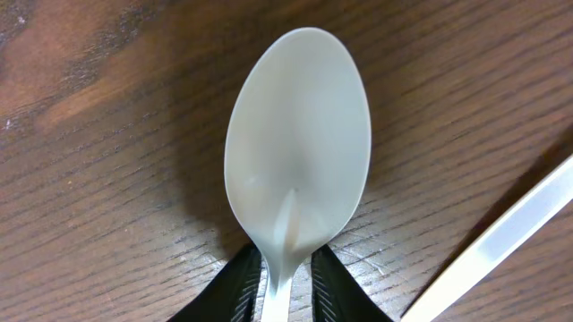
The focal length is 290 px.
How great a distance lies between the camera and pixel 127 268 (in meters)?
0.098

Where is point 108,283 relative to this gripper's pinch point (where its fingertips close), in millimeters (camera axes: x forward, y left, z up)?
(5, 61, -8)

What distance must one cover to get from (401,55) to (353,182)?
3.6 centimetres

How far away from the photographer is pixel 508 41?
7.5 cm

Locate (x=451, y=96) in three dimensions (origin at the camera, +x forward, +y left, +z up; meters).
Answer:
(0.079, -0.046, 0.017)

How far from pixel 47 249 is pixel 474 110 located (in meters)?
0.140

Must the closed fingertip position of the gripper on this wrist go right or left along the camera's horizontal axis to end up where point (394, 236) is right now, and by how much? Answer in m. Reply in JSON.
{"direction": "right", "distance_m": 0.035}

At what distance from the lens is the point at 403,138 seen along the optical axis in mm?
83

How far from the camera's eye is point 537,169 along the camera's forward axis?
0.276ft

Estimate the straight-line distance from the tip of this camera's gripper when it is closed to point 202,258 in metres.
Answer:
0.027

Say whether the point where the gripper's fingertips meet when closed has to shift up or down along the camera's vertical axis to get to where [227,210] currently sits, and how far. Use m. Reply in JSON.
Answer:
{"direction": "up", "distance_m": 0.019}

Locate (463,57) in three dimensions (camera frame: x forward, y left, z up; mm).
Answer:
(76, -47, 27)

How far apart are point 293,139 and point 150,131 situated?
0.041 m

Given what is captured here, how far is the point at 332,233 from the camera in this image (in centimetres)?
8.8

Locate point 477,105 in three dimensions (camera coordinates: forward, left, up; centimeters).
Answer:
(7.9, -5.3, 1.5)

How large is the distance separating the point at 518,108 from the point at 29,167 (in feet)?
0.473

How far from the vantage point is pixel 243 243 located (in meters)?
0.093

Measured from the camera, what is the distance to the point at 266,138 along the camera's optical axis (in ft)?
0.262

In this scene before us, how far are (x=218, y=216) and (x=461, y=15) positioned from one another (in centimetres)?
8.7

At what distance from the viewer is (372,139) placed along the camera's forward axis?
8.3 cm

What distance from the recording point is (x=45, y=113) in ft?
0.273

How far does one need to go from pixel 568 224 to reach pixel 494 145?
0.122 feet
